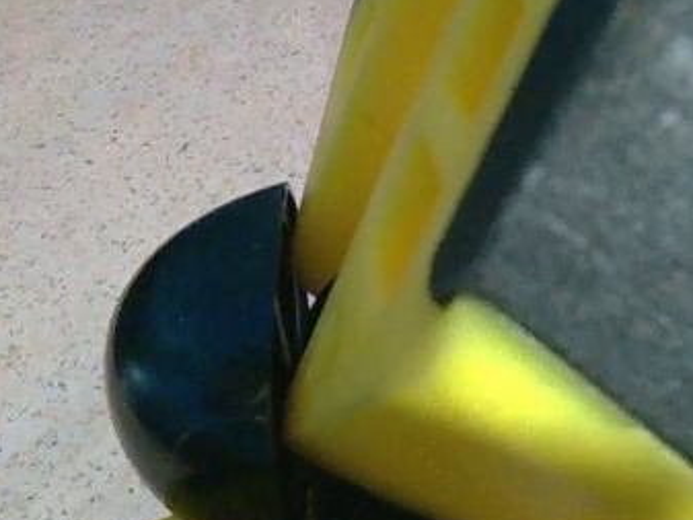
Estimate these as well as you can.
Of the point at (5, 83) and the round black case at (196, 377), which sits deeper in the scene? point at (5, 83)
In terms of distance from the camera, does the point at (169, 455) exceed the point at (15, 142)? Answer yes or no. No.
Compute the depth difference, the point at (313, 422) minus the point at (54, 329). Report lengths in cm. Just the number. -27
